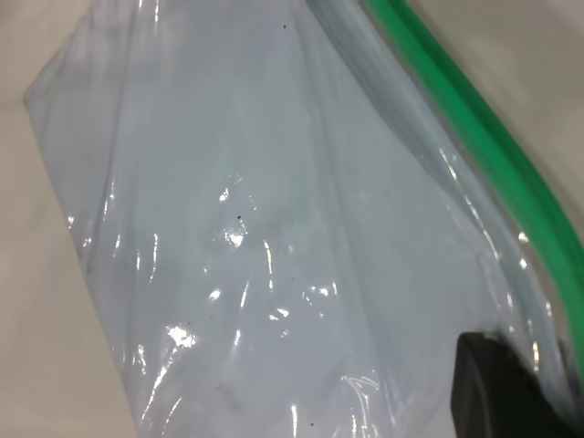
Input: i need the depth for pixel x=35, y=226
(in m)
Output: About 0.333 m from the camera.
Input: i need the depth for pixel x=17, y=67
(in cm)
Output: Looks like 36.3 cm.
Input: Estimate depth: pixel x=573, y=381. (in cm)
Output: The depth is 10.8 cm.
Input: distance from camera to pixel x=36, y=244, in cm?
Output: Somewhere near 33.0 cm.
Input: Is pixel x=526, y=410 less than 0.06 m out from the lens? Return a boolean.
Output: False
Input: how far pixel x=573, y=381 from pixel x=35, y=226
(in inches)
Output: That's roughly 12.0 in.
